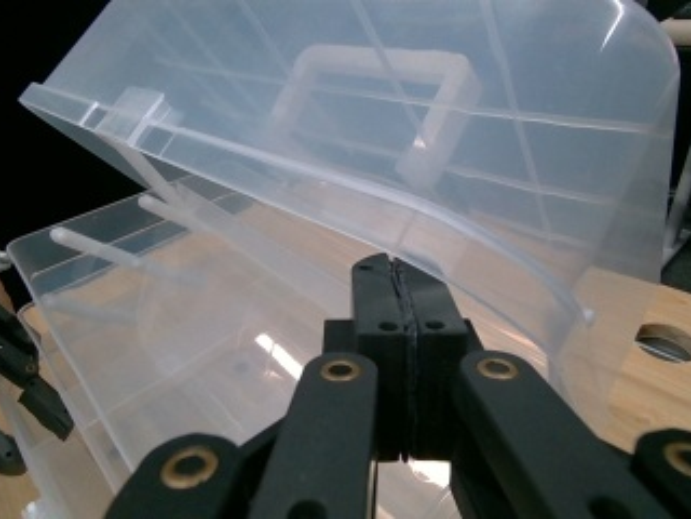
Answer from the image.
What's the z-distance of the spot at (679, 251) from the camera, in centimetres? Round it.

It's 157 centimetres away.

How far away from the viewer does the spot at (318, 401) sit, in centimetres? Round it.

Close to 6 centimetres.

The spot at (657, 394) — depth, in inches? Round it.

14 inches.

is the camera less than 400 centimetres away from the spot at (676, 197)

yes

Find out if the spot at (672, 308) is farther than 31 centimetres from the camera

yes

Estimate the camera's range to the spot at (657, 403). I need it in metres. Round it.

I'd say 0.35 metres.

